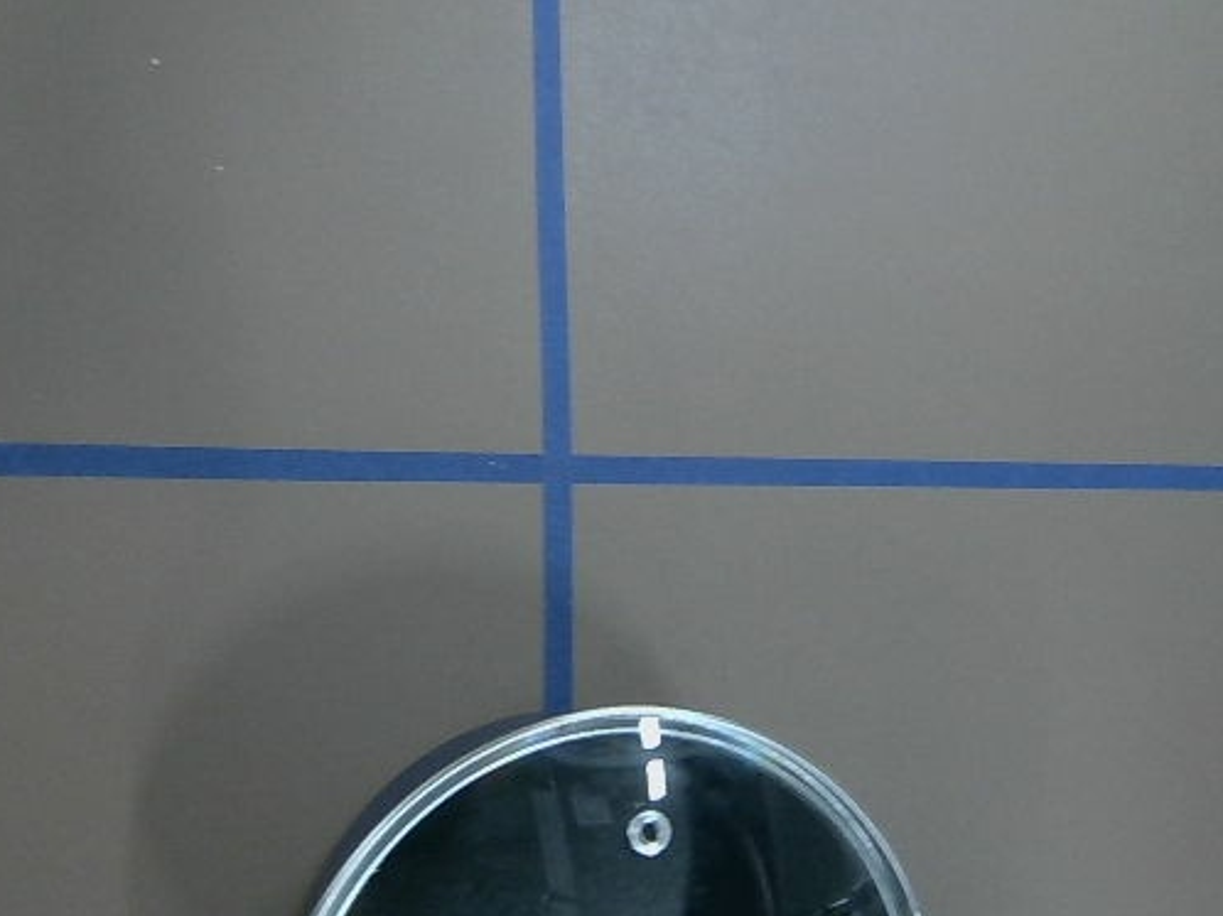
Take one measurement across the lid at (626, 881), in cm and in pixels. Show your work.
Real size ≈ 15.9 cm
Edge pixels: (330, 881), (902, 881)
Size in pixels = 902 − 330 = 572 px
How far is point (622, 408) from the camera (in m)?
0.402
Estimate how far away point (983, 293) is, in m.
0.447
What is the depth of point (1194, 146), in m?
0.483
